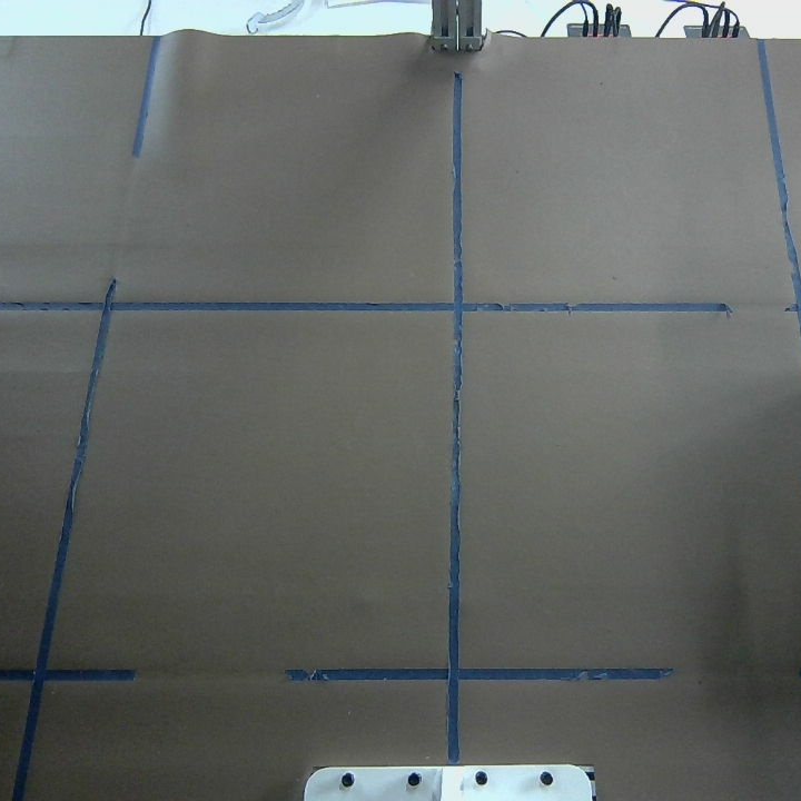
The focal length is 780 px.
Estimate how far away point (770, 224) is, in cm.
94.1
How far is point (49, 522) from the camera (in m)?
0.803
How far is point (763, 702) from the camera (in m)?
0.749
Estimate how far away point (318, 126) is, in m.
0.984
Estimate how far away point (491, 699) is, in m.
0.750
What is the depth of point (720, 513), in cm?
81.9
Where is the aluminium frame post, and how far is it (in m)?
(455, 25), 0.990 m
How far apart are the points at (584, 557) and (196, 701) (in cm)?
40.3
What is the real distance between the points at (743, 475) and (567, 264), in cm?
31.3
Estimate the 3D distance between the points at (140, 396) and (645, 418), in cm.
55.6
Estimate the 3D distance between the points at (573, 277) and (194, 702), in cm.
60.1
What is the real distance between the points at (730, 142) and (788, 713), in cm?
66.8
